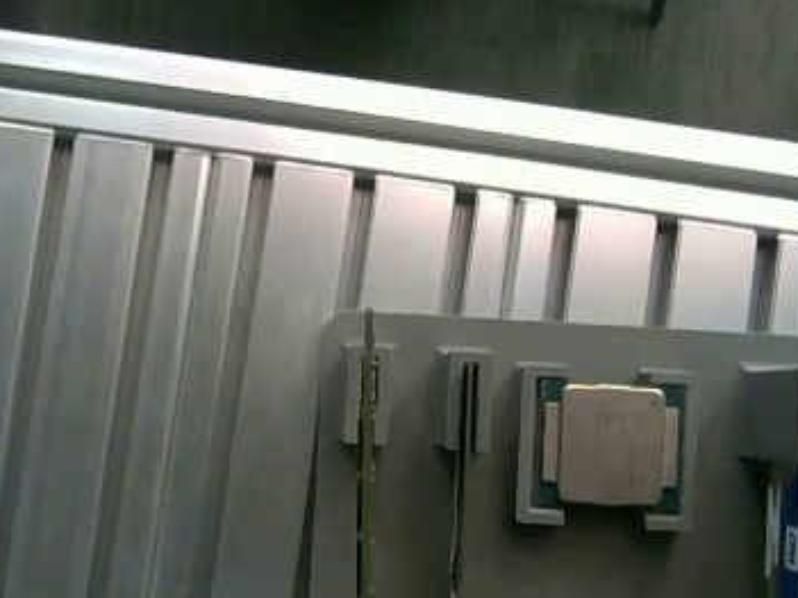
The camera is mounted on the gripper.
### 2 cm: is the square silver processor chip wider than that? Reply YES or NO.
YES.

